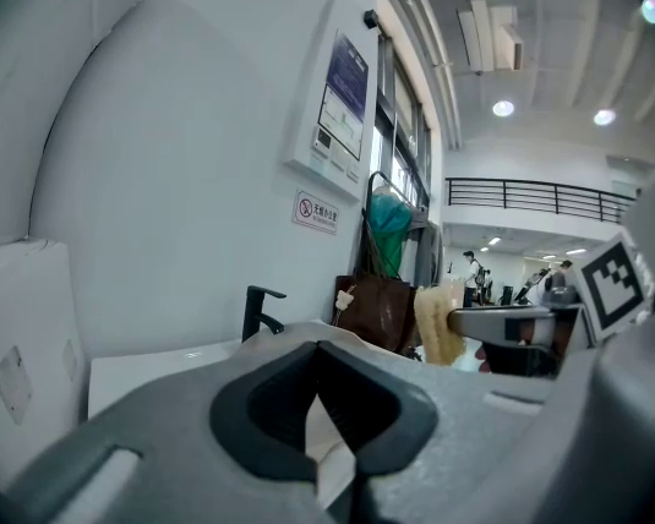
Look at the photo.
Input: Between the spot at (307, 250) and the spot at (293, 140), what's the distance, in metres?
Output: Estimated: 0.380 metres.
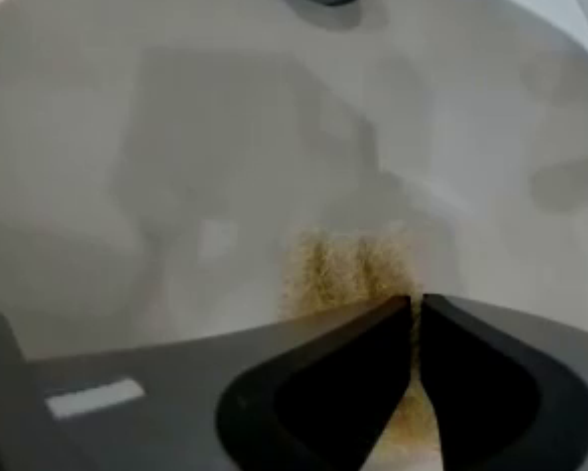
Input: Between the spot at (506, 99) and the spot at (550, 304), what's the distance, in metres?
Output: Estimated: 0.110 metres.
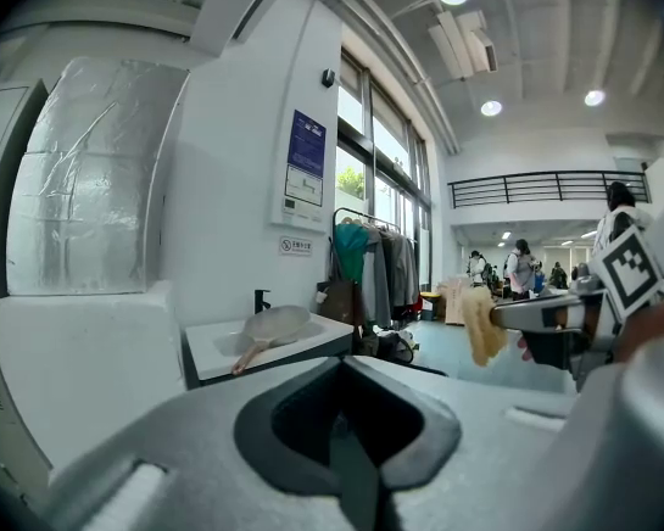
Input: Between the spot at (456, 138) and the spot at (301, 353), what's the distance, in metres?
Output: Estimated: 6.779 metres.
